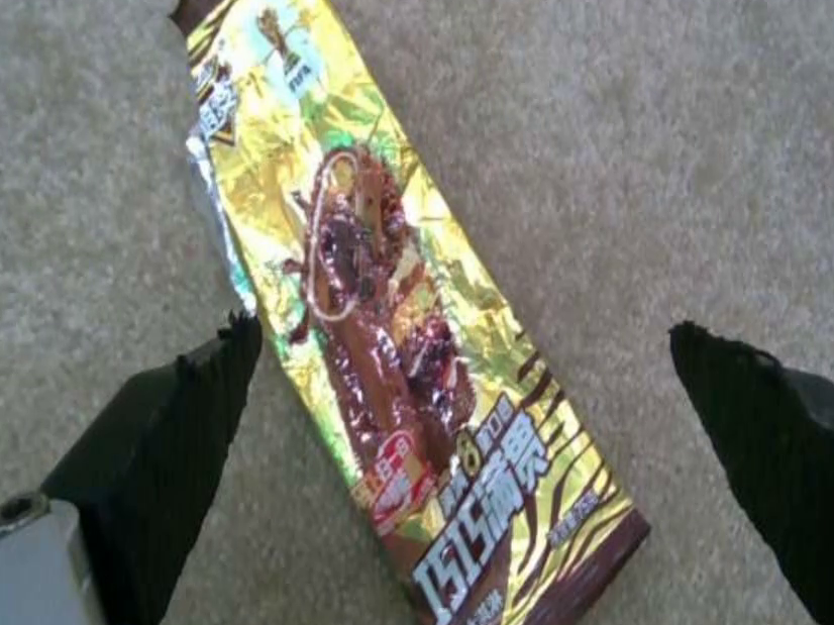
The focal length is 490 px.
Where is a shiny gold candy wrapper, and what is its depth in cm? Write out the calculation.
Pixel: (500, 513)
Edges: (284, 368), (474, 253)
Apparent span = sqrt((474 - 284)**2 + (368 - 253)**2) = 222 px
Actual span ~ 7.3 cm
Distance = focal length * actual span / apparent span = 490 * 7.3 / 222 = 16.1 cm
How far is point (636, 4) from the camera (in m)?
0.235
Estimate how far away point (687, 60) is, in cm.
23.3
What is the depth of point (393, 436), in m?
0.165
